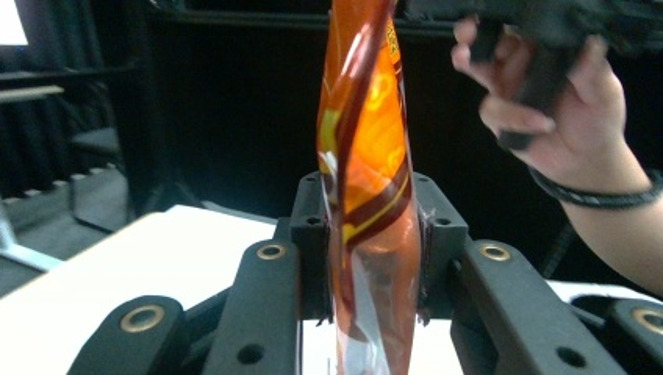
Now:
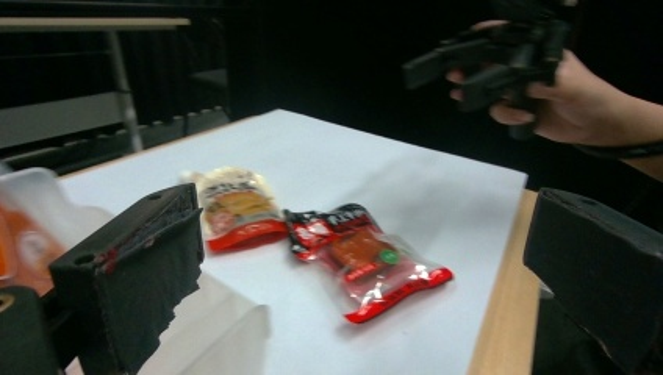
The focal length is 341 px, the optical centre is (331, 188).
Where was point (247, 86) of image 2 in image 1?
[143, 151]
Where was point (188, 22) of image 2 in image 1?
[60, 90]
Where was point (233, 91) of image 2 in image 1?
[127, 158]
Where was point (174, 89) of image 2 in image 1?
[53, 153]
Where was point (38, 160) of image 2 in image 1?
out of view
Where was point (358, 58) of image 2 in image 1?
[264, 117]
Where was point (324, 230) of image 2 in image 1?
out of view
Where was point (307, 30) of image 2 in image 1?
[205, 90]
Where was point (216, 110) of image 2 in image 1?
[110, 168]
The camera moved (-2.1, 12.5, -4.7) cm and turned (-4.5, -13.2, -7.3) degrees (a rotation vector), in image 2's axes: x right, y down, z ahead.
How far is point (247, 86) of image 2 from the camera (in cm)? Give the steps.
Match in image 1: (143, 151)
Lens distortion: small
With the camera's turn undone = (143, 151) rotated by (4.5, 13.2, 7.3) degrees = (241, 111)
Shift in y = 111 - 86 = 25 px
Pixels from centre = 111 - 188 = -77 px
Depth = (focal length * move down - pixels from centre * move ahead) / shift = (341 * 12.5 - (-77) * (-4.7)) / 25 = (4262.5 - 361.9) / 25 = 3900.6 / 25 = 156.0 cm
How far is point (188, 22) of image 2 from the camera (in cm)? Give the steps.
Match in image 1: (60, 90)
Lens distortion: small
With the camera's turn undone = (60, 90) rotated by (4.5, 13.2, 7.3) degrees = (178, 50)
Shift in y = 50 - 22 = 28 px
Pixels from centre = 50 - 188 = -138 px
Depth = (focal length * move down - pixels from centre * move ahead) / shift = (341 * 12.5 - (-138) * (-4.7)) / 28 = (4262.5 - 648.6) / 28 = 3613.9 / 28 = 129.1 cm
